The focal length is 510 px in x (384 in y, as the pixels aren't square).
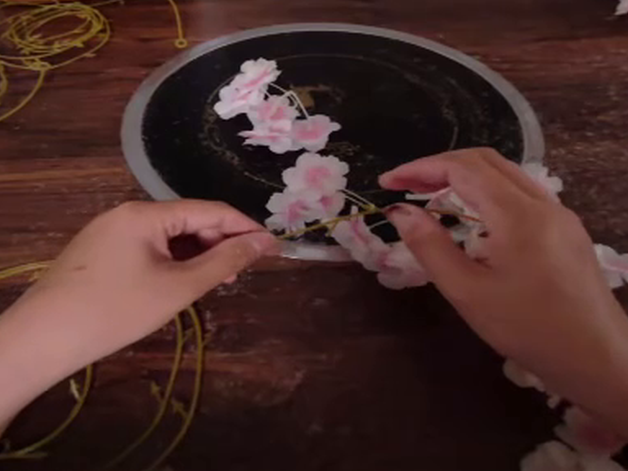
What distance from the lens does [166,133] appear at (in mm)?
363

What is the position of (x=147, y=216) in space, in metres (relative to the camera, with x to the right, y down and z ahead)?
(-0.077, -0.012, 0.232)

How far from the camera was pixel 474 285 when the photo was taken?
22.2 cm

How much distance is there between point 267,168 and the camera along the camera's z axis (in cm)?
35.1

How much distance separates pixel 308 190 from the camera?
0.301 meters

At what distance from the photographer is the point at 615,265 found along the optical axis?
310 mm

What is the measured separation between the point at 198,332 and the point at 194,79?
267 mm

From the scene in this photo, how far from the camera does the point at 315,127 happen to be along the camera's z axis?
1.162 feet

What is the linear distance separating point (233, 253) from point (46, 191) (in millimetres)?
169

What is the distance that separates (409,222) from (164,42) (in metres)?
0.339

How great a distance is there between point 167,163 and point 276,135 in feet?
0.268

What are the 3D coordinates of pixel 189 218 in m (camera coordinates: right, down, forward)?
(-0.062, -0.012, 0.250)

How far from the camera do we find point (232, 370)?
283mm

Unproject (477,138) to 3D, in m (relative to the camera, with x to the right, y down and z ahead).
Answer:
(0.121, -0.098, 0.383)

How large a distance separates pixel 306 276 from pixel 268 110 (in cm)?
16.4

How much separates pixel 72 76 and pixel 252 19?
187 mm

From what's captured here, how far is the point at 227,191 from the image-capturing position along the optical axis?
13.25 inches

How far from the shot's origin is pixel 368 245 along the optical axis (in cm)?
29.8
